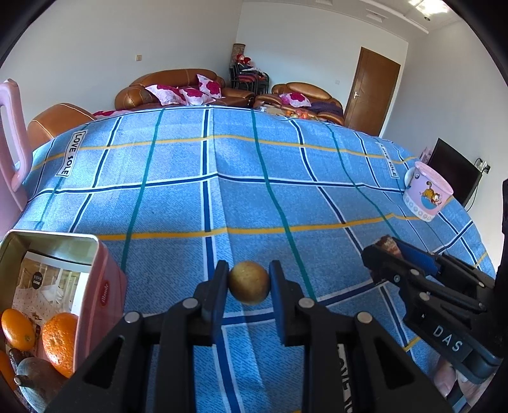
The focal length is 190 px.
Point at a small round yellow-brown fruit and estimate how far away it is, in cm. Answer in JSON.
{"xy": [249, 287], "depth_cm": 10.3}
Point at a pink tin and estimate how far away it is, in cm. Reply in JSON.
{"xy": [105, 286], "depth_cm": 9.2}
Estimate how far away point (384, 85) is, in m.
2.486
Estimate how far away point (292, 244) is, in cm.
17.9
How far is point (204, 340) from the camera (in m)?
0.066
